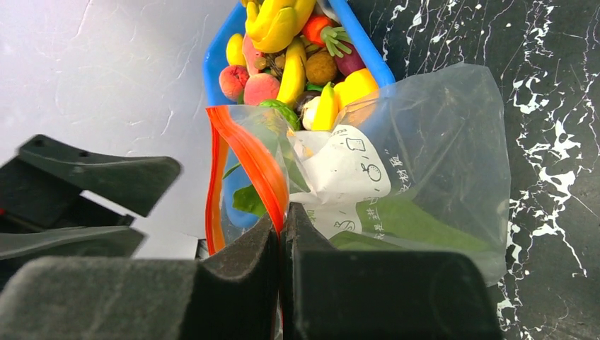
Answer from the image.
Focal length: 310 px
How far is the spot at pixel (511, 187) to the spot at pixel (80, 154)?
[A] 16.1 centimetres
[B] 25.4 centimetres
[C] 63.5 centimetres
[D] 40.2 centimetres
D
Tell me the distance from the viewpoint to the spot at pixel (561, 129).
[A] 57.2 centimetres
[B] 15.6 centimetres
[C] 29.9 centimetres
C
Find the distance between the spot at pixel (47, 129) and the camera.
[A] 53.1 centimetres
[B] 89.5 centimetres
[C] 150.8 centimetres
A
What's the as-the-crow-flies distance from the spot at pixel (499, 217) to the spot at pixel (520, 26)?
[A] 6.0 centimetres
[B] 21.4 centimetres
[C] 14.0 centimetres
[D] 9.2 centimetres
B
